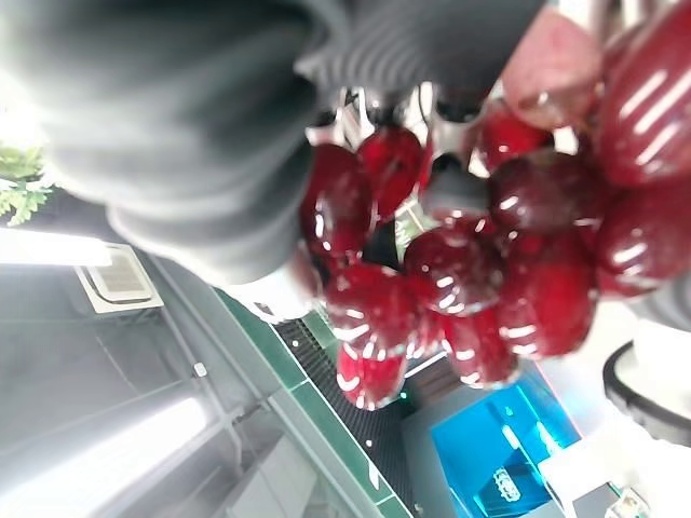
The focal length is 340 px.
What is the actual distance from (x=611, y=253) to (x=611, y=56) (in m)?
0.055

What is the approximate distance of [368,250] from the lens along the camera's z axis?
128mm

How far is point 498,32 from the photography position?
65 mm

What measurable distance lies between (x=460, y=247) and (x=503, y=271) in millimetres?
16

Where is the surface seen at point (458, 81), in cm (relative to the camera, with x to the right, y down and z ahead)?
(2.8, -4.2, 7.6)

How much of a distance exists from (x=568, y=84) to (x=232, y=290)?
0.115 meters

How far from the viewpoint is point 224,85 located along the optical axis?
49 mm

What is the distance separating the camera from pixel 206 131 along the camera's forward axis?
0.050 meters

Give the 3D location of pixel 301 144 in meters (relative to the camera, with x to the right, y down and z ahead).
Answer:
(-0.006, -0.026, 0.068)

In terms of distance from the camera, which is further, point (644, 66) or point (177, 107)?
point (644, 66)

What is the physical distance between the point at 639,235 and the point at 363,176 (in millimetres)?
80

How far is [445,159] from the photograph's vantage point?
0.364 ft

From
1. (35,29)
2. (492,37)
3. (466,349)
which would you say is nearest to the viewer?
(35,29)

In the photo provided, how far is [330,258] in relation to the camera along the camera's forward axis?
0.106 meters

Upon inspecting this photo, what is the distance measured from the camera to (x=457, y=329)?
0.122m

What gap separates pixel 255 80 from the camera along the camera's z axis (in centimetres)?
5.2

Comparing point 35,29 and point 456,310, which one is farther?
point 456,310

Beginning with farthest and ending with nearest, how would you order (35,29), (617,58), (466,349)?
(466,349), (617,58), (35,29)

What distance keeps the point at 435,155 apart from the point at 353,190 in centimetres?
3.3

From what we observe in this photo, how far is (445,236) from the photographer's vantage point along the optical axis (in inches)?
4.29

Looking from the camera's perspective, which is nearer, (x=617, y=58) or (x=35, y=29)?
(x=35, y=29)

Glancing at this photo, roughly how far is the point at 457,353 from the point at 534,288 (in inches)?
1.36

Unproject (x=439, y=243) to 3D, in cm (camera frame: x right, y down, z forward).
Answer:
(3.5, -1.0, 11.0)
